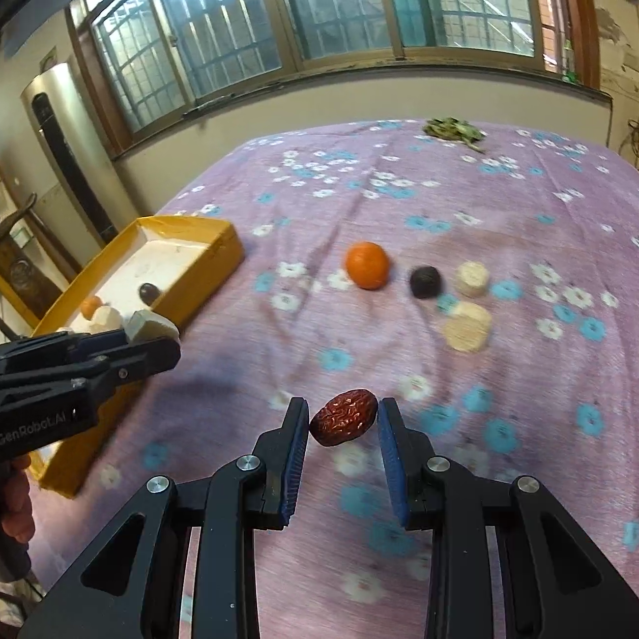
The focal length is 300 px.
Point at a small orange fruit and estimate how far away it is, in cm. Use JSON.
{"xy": [367, 265], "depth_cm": 21.1}
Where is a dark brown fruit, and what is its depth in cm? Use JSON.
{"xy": [348, 416], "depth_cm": 11.5}
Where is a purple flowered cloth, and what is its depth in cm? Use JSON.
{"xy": [588, 393], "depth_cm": 13.9}
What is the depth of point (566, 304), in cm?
18.2
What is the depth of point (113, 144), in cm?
127.4
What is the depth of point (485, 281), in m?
0.196
